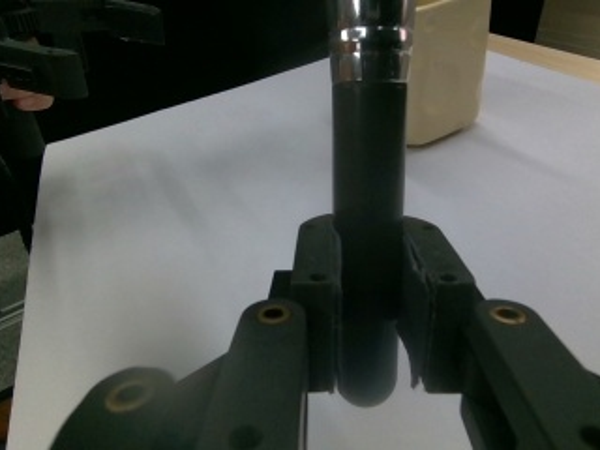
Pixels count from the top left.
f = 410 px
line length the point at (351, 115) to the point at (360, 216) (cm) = 1.9
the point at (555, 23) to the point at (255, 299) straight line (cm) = 165.1
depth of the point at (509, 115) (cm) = 34.2
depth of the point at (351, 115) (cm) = 7.4
